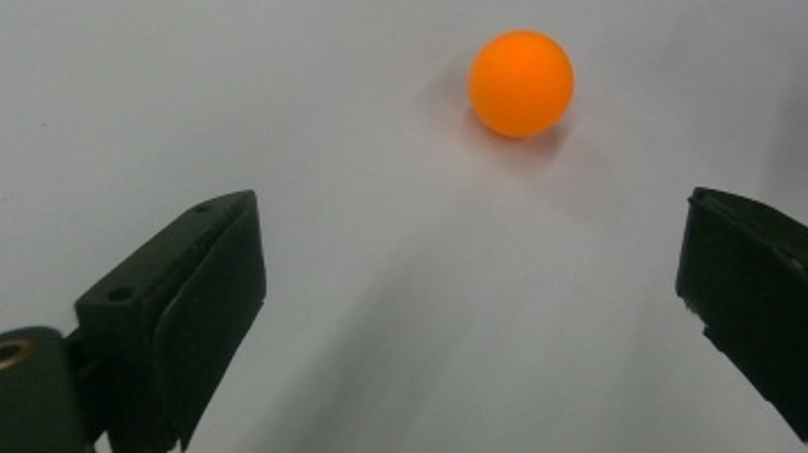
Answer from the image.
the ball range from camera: 17.2 cm
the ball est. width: 3.8 cm
